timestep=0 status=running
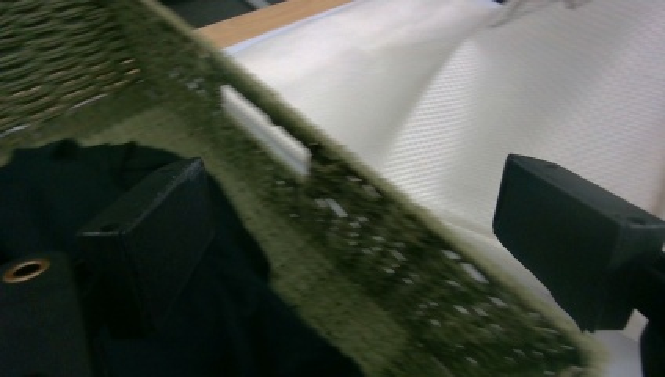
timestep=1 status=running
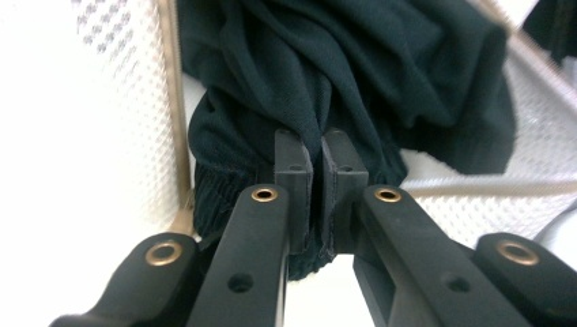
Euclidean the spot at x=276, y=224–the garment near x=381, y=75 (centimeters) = 8.2
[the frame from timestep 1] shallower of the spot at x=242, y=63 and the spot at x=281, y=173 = spot at x=281, y=173
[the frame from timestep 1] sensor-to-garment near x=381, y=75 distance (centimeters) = 11.8
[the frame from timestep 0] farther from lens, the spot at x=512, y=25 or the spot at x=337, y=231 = spot at x=512, y=25
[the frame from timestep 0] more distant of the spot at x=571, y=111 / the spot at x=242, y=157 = spot at x=242, y=157
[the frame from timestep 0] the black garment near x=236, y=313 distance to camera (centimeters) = 18.7
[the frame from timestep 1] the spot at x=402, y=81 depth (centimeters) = 11.7
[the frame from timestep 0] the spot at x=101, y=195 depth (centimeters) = 20.1
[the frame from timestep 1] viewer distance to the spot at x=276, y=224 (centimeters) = 6.5
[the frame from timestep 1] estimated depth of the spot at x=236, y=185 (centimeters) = 12.0
